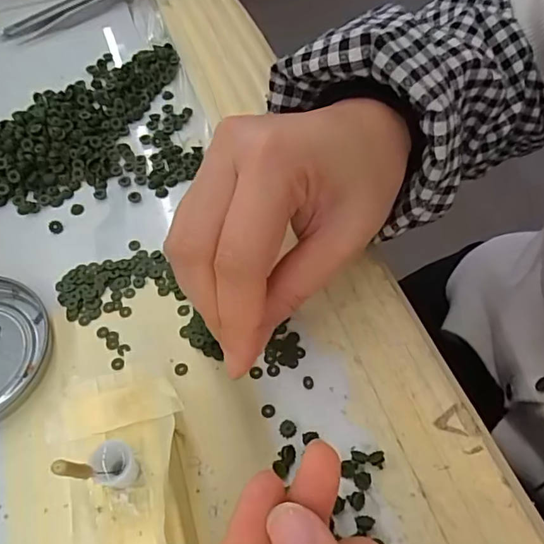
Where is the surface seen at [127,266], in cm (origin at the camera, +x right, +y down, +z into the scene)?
(-7.5, -0.2, 26.2)

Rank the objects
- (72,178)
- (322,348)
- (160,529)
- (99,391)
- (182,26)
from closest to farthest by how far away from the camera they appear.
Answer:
(160,529), (99,391), (322,348), (72,178), (182,26)

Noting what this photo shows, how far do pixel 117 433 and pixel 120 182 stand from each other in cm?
16.2

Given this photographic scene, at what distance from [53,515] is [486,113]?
28.1cm

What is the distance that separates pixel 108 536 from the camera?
0.163 m

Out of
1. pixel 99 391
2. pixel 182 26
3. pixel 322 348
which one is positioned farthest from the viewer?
pixel 182 26

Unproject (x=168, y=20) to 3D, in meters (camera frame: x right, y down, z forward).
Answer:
(-0.076, -0.183, 0.383)

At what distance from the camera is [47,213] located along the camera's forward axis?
0.287 meters

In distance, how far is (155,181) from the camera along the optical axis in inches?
11.60

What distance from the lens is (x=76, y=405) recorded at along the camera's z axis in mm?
187

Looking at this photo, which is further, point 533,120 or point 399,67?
point 533,120

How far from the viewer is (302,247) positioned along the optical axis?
0.654 ft

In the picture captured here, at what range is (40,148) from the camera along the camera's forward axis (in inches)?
11.72

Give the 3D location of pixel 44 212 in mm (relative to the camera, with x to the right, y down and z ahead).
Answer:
(-128, -32, 287)

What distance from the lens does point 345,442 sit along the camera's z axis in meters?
0.208

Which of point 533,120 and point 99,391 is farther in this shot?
point 533,120

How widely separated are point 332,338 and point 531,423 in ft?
0.552

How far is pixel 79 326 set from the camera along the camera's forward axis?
0.245 m

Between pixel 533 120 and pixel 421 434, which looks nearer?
pixel 421 434

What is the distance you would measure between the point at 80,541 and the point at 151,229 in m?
0.162

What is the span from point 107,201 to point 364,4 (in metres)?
2.276

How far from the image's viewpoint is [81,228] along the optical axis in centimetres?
28.1
